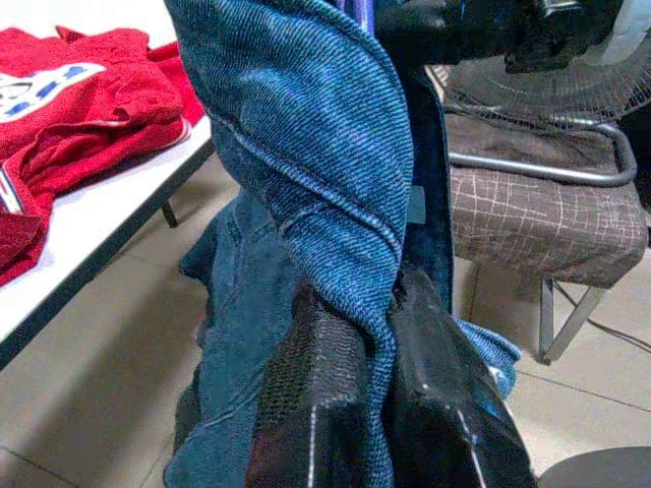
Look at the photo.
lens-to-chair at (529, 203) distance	0.772 metres
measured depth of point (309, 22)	0.072 metres
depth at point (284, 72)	0.076 metres
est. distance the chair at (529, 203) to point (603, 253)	0.156 metres
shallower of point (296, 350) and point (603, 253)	point (296, 350)
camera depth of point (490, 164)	0.843 metres
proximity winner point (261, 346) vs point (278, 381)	point (278, 381)
